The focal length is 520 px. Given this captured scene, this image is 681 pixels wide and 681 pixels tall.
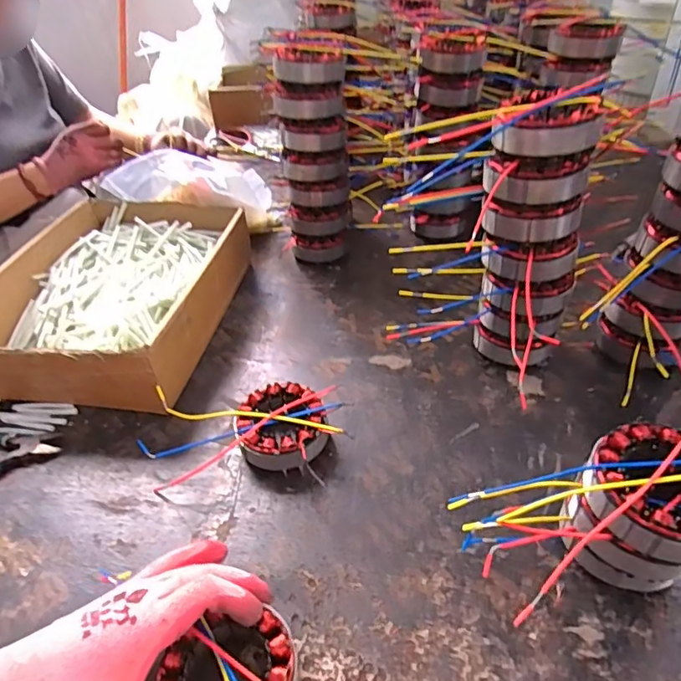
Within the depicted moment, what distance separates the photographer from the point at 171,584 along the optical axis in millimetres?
331

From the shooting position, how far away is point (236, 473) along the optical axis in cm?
48.1

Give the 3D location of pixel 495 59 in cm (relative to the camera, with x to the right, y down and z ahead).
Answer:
(24.7, -44.6, 81.9)

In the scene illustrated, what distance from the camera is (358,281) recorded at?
0.720m

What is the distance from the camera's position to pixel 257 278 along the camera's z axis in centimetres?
73.7

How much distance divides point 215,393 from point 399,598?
288 millimetres

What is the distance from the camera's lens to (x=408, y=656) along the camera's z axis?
35.7 centimetres

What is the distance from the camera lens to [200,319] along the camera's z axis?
58.9 centimetres

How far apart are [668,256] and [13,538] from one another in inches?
24.70

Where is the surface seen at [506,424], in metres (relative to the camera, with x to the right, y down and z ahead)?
(0.164, 0.083, 0.508)

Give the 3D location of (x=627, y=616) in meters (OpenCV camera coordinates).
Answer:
(0.205, 0.197, 0.368)

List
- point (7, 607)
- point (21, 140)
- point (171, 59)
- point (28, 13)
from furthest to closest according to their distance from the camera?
point (171, 59), point (21, 140), point (28, 13), point (7, 607)

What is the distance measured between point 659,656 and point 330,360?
38.4 centimetres

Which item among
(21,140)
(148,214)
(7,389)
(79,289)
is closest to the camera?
(7,389)

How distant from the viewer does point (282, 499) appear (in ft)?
1.500

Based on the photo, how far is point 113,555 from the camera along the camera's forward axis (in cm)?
42.3

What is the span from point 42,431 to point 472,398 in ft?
1.452

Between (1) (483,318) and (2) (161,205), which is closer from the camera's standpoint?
(1) (483,318)

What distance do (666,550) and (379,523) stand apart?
0.680 feet

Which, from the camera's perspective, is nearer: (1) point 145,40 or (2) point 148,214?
(2) point 148,214

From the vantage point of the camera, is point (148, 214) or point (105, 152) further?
point (105, 152)

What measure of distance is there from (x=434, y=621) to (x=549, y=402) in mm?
251

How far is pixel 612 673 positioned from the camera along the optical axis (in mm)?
342
